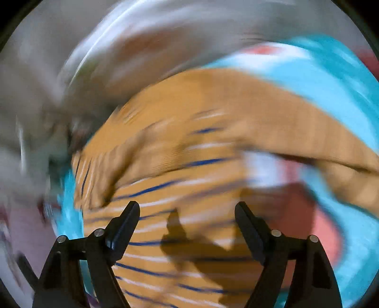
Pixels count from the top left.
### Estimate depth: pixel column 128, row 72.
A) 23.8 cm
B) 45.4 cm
A

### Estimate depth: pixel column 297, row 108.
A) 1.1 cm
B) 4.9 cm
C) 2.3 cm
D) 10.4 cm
D

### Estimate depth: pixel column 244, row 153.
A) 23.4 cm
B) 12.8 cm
B

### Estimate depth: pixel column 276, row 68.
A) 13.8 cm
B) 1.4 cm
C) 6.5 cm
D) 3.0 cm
A

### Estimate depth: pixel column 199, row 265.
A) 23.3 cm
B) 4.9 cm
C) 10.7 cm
C

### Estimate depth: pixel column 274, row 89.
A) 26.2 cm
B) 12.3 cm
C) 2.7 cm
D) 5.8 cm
B

